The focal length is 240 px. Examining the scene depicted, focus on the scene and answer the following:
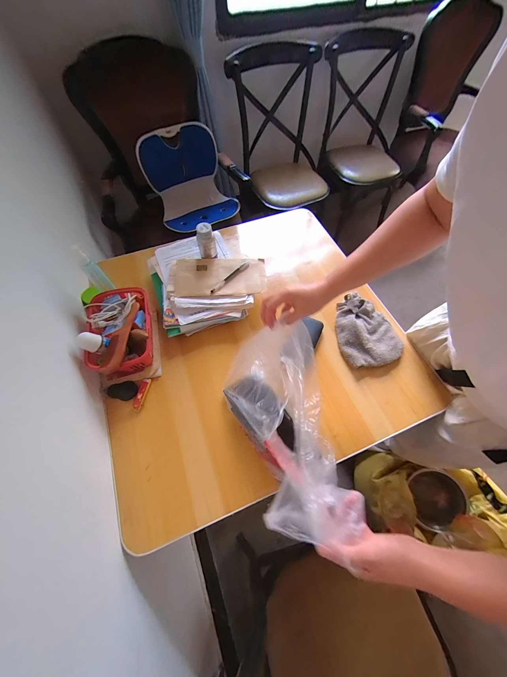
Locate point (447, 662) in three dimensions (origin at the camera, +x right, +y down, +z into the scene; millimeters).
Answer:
(445, 742, 560)

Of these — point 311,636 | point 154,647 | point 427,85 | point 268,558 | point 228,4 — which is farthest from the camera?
point 427,85

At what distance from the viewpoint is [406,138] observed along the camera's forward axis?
1463mm

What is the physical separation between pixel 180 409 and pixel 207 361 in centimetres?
13.5

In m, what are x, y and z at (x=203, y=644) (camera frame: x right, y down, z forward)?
(-0.131, 0.803, 0.641)

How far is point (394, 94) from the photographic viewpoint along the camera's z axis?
1.356 metres

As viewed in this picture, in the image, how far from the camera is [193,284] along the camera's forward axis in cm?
65.3

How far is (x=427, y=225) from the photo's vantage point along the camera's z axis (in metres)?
0.374

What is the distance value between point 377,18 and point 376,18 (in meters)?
0.011

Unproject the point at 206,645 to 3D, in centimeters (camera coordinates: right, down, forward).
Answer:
(-12.3, 80.5, 64.0)

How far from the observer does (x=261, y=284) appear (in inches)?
25.97

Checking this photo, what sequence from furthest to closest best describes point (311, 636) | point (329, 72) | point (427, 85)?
point (427, 85), point (329, 72), point (311, 636)

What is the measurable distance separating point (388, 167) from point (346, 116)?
36.8cm

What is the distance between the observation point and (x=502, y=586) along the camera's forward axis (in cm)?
24.7

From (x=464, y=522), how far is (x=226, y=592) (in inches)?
33.16

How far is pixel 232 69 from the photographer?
39.54 inches

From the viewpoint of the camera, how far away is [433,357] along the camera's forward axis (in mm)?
578

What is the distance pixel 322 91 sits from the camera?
121.9 centimetres

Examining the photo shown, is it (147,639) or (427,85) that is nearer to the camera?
(147,639)

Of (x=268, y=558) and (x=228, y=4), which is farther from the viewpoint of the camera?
(x=228, y=4)

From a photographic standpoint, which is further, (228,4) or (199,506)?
(228,4)

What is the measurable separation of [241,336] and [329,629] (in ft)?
2.345

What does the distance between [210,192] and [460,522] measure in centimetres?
151.7
